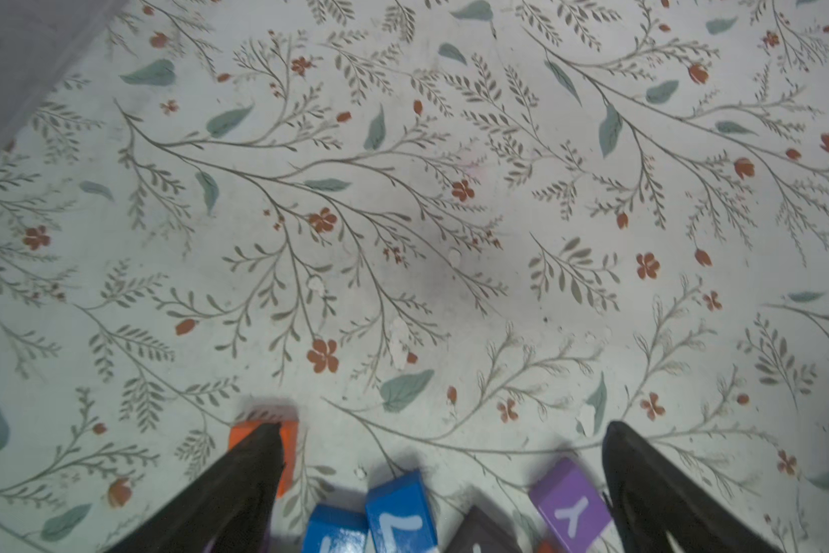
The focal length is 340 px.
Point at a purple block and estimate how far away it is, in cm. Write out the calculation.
Location: (565, 497)
Opposite edges: (547, 524), (595, 490)
Span in pixels = √((595 − 547)² + (524 − 490)²) = 59 px
True span ≈ 3.0 cm
Depth = focal length × true span ÷ span in pixels = 340 × 3.0 ÷ 59 = 17.3 cm
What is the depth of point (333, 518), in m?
0.171
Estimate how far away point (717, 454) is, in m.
0.199
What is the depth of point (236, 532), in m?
0.077
